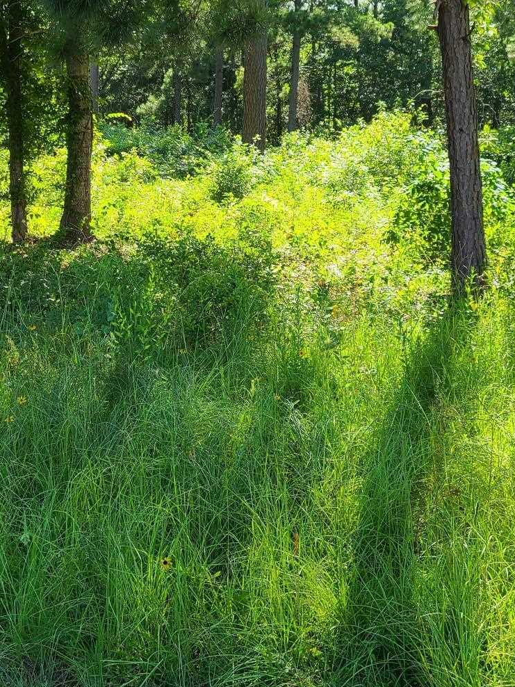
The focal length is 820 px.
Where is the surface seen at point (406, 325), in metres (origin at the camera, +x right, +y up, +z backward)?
(0.90, 0.13, -5.00)

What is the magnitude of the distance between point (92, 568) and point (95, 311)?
263cm

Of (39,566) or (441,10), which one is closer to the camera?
(39,566)

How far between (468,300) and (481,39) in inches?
159

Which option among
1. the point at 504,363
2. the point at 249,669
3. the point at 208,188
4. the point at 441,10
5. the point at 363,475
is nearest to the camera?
the point at 249,669

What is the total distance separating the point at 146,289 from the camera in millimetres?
5547

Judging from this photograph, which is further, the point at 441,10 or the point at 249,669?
the point at 441,10

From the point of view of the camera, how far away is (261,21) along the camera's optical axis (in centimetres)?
594

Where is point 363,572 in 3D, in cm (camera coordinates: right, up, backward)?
(37, -79, -303)

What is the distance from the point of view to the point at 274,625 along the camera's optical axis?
9.18ft

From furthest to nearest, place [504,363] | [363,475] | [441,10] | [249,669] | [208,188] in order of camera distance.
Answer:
[208,188], [441,10], [504,363], [363,475], [249,669]

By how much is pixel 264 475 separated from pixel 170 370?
1.22 m

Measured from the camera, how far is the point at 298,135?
59.4 ft

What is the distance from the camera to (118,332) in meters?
4.95

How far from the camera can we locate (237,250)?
663 centimetres

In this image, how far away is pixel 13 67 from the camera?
7.64 metres

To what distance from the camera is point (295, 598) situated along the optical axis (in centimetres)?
287

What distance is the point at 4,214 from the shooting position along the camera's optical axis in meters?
11.3

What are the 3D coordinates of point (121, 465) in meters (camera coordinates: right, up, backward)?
(-0.58, -0.50, -3.54)

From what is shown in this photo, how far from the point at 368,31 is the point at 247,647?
40.2m

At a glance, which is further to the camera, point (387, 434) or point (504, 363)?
point (504, 363)

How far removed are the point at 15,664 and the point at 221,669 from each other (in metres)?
0.65

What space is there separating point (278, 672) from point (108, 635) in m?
0.56
